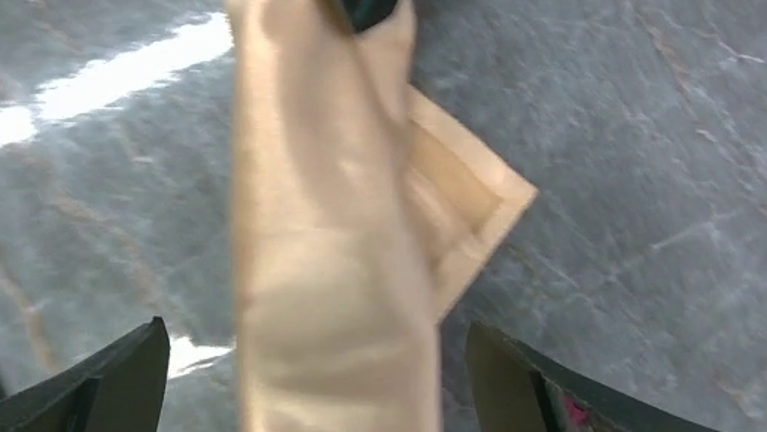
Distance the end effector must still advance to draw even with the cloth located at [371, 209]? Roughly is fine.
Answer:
3 centimeters.
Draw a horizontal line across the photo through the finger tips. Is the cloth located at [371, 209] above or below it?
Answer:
Above.
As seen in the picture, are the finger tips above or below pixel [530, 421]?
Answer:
Above.
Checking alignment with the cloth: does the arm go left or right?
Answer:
Right.
